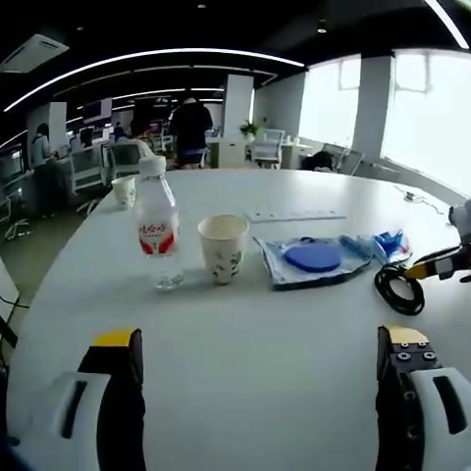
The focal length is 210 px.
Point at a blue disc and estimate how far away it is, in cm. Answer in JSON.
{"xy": [315, 257], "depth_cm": 35.0}
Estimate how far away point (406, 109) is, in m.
1.67
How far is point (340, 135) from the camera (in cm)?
298.0
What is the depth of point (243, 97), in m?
4.60
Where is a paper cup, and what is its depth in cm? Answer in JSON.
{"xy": [230, 250], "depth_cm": 26.3}
